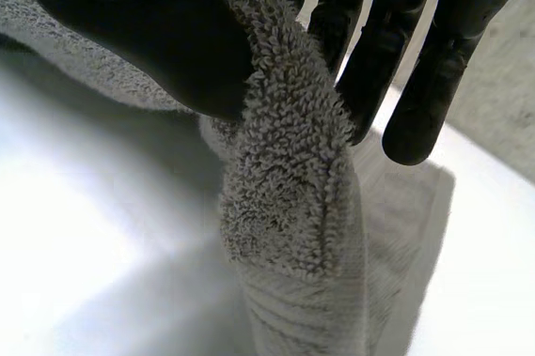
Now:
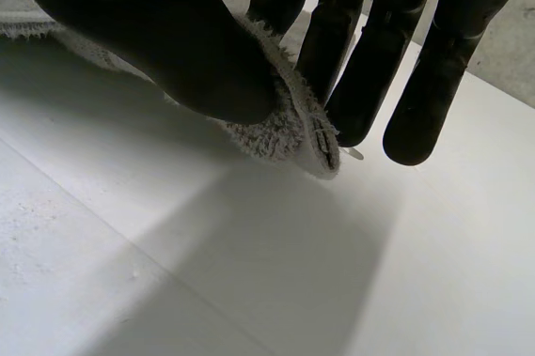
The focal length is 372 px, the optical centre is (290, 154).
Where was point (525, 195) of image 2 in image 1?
out of view
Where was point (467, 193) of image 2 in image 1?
out of view
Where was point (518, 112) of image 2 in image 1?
out of view
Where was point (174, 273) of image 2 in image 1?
out of view
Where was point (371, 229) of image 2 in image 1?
out of view
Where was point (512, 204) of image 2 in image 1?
out of view
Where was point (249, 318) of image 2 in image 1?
out of view
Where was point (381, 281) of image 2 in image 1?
out of view
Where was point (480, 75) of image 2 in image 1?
out of view
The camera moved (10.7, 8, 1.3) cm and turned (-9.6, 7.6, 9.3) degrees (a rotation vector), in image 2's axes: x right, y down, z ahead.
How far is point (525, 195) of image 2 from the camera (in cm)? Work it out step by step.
Same point in image 1: out of view, so can't triangulate
Depth by eye: about 29.8 cm
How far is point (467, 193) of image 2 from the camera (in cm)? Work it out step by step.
Same point in image 1: out of view, so can't triangulate
Depth by eye: about 26.3 cm
